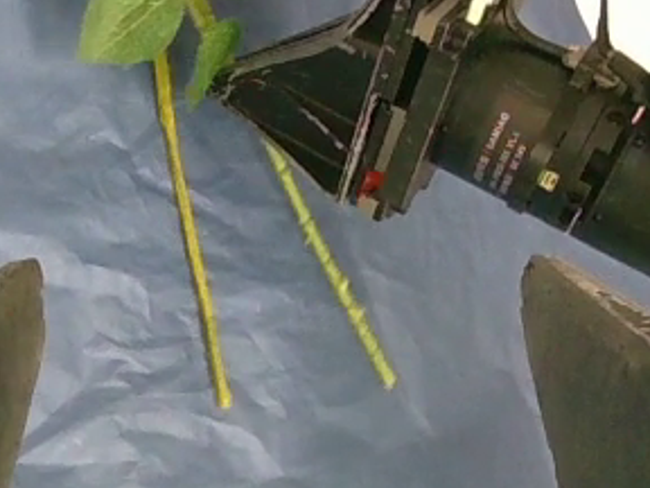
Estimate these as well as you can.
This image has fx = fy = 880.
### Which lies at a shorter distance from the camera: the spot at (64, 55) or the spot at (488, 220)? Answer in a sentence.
The closer one is the spot at (64, 55).

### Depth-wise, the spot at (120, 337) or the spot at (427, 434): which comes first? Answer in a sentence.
The spot at (120, 337) is in front.

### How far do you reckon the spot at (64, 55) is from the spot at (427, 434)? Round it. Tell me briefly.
Estimated: 25 centimeters.

